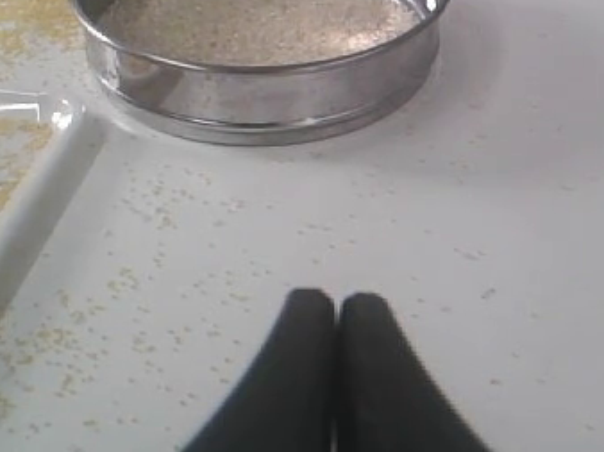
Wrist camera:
(1) Is the spot at pixel column 588, row 363 less than 0.7 m away from where the picture was taken?
Solution: Yes.
(2) How far into the scene is the spot at pixel column 587, row 361, counting from the camera (m)?
Solution: I'd say 0.338 m.
(3) how far is it the spot at pixel column 588, row 363 to the spot at pixel column 435, row 418
[m]
Solution: Just about 0.272 m.
